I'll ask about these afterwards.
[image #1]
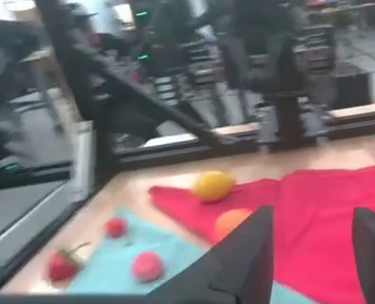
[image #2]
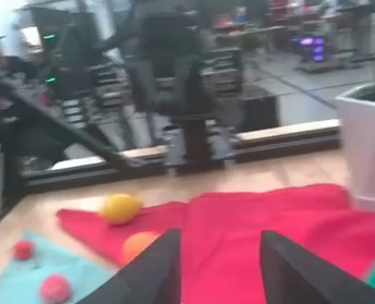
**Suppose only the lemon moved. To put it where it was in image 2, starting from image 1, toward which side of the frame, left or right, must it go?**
left

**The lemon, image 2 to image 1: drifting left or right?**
right

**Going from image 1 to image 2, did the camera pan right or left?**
right

